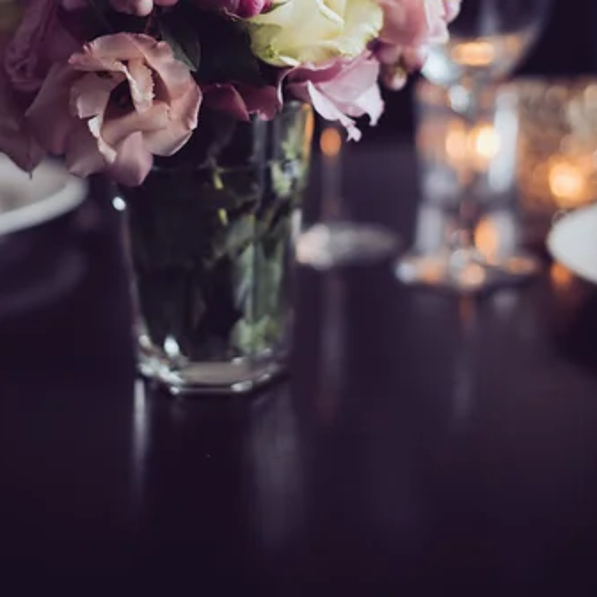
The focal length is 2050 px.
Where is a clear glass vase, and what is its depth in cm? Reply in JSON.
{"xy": [219, 254], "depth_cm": 88.8}
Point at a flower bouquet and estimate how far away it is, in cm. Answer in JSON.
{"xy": [185, 43], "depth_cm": 82.1}
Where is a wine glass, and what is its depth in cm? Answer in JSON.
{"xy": [487, 25], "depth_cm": 107.5}
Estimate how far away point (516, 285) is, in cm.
105.7
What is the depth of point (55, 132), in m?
0.842
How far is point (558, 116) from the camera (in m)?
1.177
